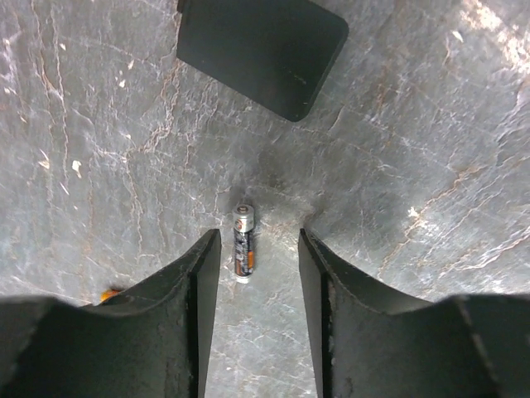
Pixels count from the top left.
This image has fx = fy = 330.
From the fingertips, the distance to the gripped battery at pixel 243,211 comes to 0.6 inches.
